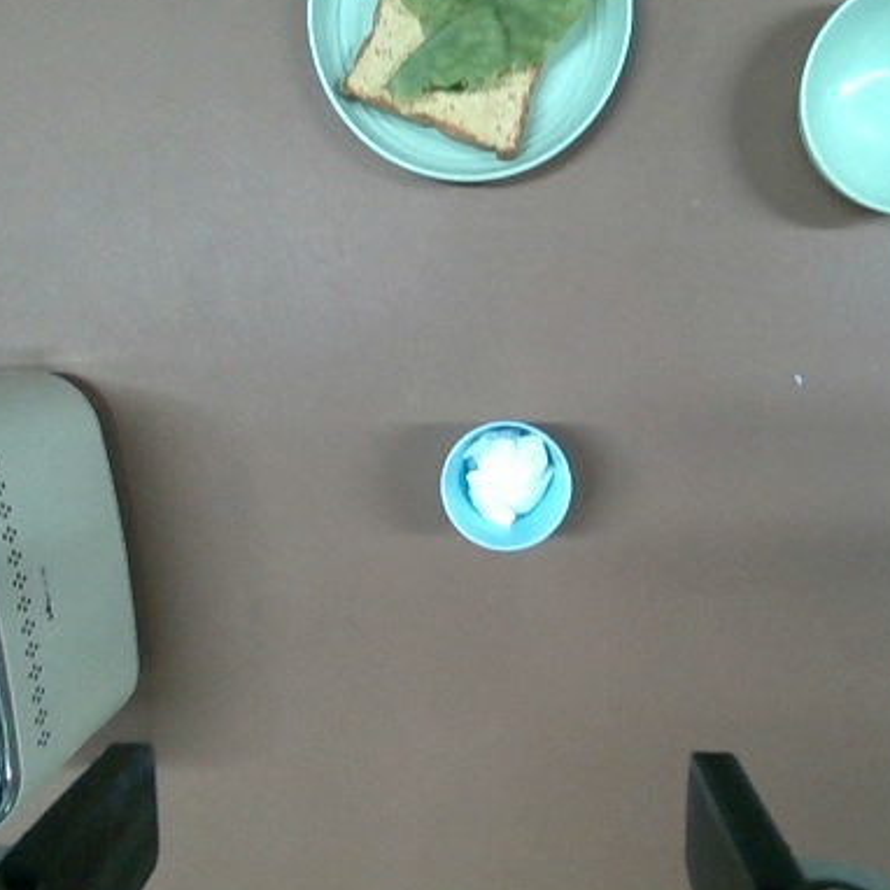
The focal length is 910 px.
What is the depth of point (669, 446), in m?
0.607
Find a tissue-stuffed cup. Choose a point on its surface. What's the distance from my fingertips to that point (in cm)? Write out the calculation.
Where the fingertips would meet: pixel (423, 801), depth ≈ 16.4 cm
Tissue-stuffed cup: pixel (506, 478), depth ≈ 58.8 cm
Forward = object depth - fingertip depth = 58.8 - 16.4 = 42.4 cm
Right of the fingertips ≈ 2.7 cm
Down from the fingertips ≈ -5.0 cm
Straight-line distance = √(forward² + right² + down²) = √(42.4² + 2.7² + (-5.0)²) = 42.8 cm
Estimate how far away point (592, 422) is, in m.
0.608
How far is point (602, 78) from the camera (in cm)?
55.7
